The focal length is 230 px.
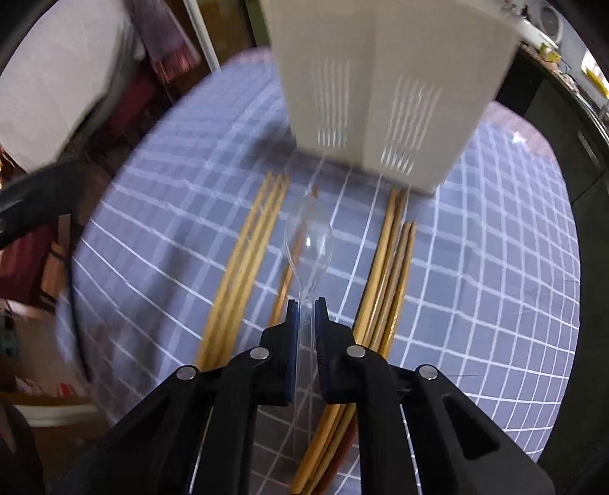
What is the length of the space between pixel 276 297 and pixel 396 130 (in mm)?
138

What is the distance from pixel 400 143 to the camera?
0.138m

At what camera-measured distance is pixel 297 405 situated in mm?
130

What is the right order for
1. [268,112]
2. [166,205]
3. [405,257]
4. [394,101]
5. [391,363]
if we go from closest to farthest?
1. [394,101]
2. [391,363]
3. [405,257]
4. [166,205]
5. [268,112]

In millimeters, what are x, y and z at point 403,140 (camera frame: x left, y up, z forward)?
(-68, 74, 134)

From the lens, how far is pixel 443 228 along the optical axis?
16.1 cm

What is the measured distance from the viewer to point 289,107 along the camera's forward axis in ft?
0.509

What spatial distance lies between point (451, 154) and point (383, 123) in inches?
1.97

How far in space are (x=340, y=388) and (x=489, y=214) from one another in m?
0.198

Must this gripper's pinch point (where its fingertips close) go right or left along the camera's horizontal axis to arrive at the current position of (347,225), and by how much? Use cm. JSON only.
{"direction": "right", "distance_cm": 3.2}

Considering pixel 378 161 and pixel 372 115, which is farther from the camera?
pixel 378 161

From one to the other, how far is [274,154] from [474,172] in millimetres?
198

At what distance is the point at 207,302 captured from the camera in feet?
0.526

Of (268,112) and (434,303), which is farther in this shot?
(268,112)

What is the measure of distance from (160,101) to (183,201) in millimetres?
1388

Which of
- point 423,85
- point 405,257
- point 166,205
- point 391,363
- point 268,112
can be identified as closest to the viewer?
point 423,85

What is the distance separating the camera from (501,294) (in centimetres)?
13.6

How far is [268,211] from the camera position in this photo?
18.1 cm

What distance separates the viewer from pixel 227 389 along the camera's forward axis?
0.200ft

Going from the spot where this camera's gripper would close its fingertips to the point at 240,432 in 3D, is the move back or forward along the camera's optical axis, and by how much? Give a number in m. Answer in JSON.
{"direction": "back", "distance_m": 0.083}

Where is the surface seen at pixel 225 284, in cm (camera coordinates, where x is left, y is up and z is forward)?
(5.7, -2.4, 16.3)

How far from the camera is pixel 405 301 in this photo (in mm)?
146

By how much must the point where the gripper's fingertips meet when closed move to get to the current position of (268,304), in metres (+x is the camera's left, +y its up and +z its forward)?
(0.024, 0.000, 0.027)

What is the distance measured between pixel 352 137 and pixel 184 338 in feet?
0.645

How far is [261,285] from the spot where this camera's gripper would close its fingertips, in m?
0.045

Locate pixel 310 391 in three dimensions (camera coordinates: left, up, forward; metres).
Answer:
(-0.005, -0.091, 0.132)
